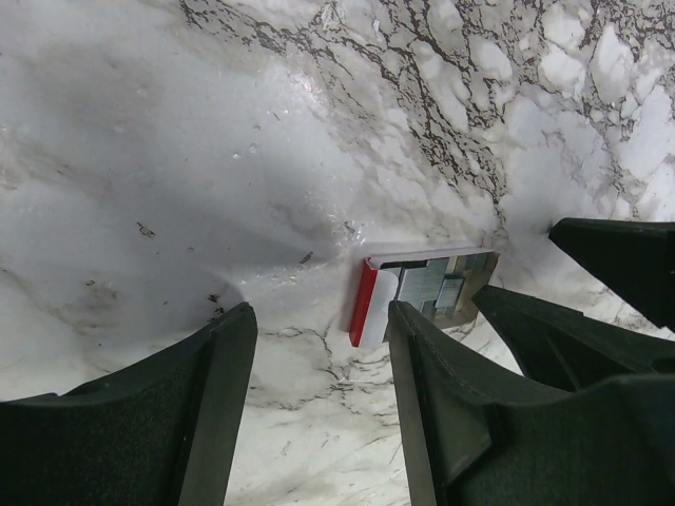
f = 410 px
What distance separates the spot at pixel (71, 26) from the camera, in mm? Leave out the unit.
93
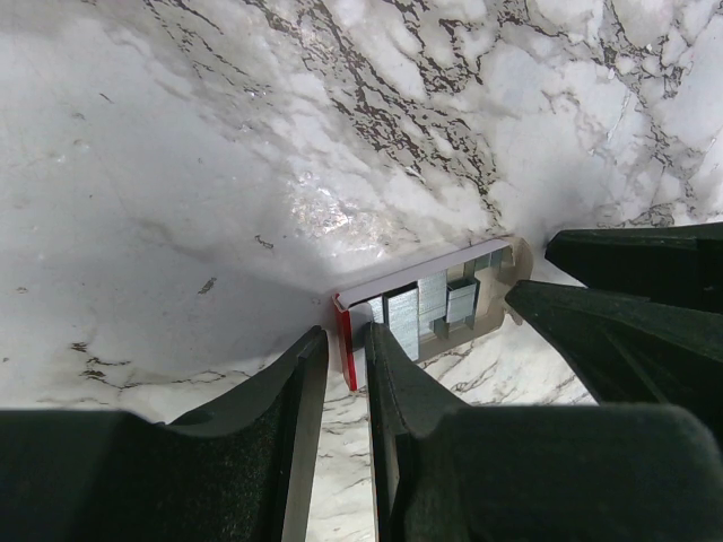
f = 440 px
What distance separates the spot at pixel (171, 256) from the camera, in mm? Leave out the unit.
114
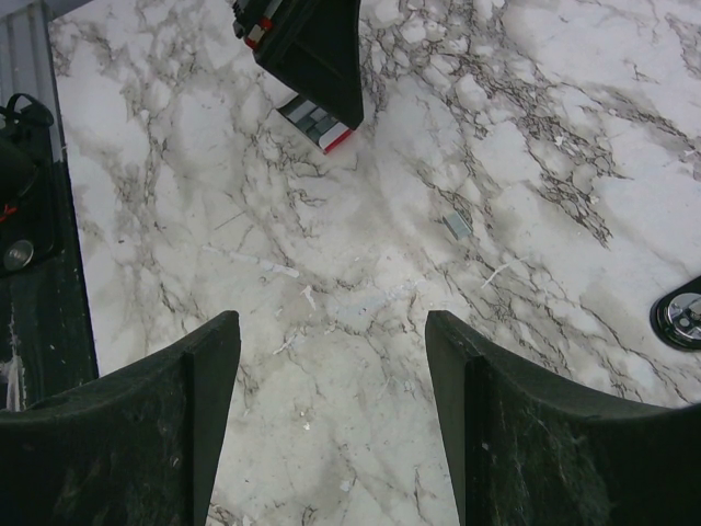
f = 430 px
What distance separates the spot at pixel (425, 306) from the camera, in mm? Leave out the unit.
300
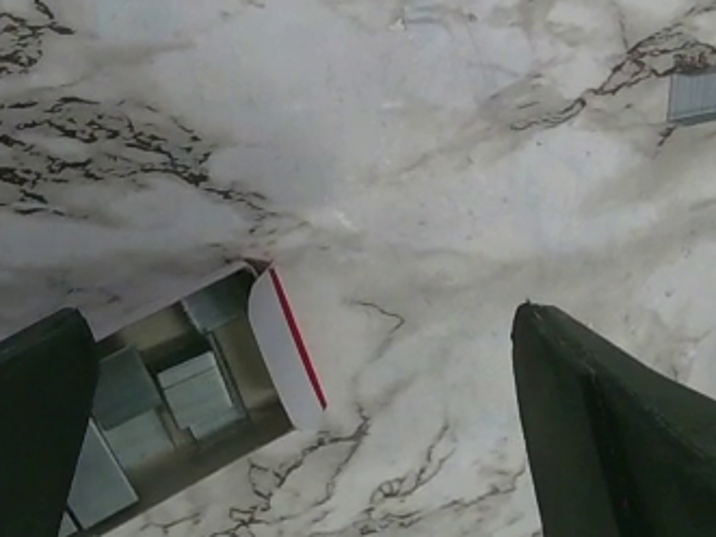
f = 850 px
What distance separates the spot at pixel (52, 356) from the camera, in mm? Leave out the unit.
126
